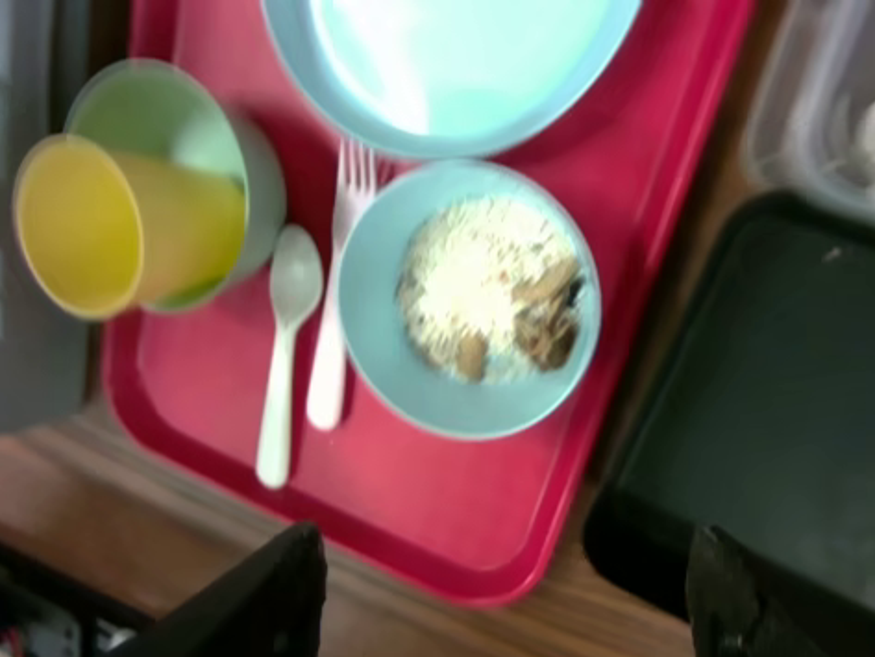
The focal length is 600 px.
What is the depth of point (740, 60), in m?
0.245
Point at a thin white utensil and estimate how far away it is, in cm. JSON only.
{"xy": [295, 280], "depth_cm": 32.3}
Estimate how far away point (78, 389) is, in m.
0.403
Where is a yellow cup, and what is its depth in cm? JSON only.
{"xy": [174, 210], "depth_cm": 26.7}
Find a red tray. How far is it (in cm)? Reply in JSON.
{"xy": [443, 508], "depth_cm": 33.5}
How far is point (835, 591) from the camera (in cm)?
27.9
